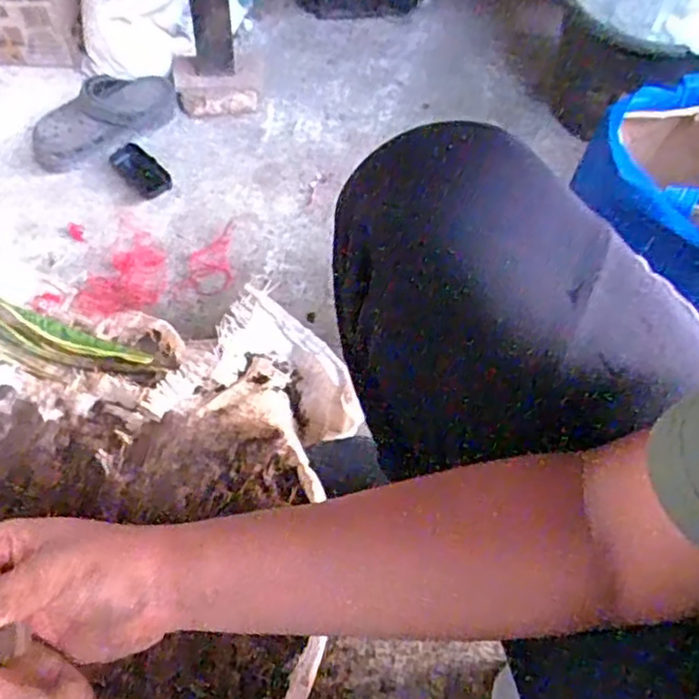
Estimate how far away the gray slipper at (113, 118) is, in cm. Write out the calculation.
Edges: (31, 145), (172, 83)
Physical span across the line of sight: about 23.3 cm
Span in pixels = sqrt((172 - 31)^2 + (145 - 83)^2) = 154 px
Focal length: about 680 px
Distance = focal length * physical span / span in pixels = 680 * 23.3 / 154 = 102.9 cm
